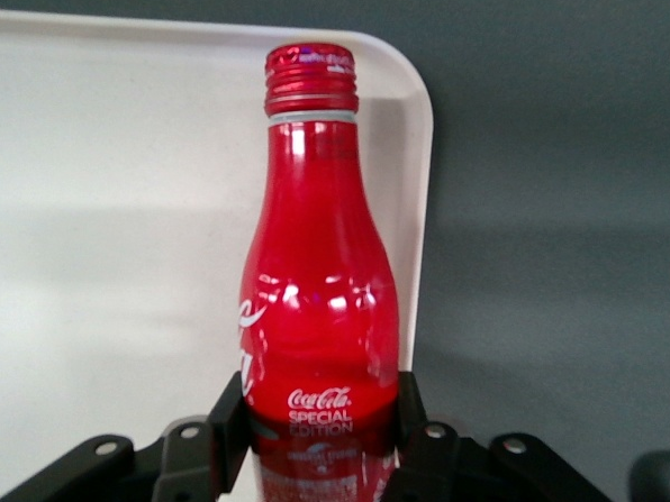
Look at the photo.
camera to the point at (452, 181) distance pls
[cm] Tell me briefly.
17.9 centimeters or so.
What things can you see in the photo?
I can see a red Coca-Cola bottle, a pale tray, black gripper fingers and a dark grey surface.
Note to self: check how much farther the tray at (117, 198) is from the camera than the point at (331, 391). [cm] Tell me briefly.
About 6.5 centimeters.
Tell me if the point at (478, 473) is nearer to the camera than 5 centimeters.
No.
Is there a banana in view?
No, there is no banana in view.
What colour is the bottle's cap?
The bottle's cap is red.
What's the range from the camera to the point at (71, 462) in cm? Tell me briefly.
I'd say 9.8 centimeters.
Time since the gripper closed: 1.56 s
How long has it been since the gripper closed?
1.56 seconds
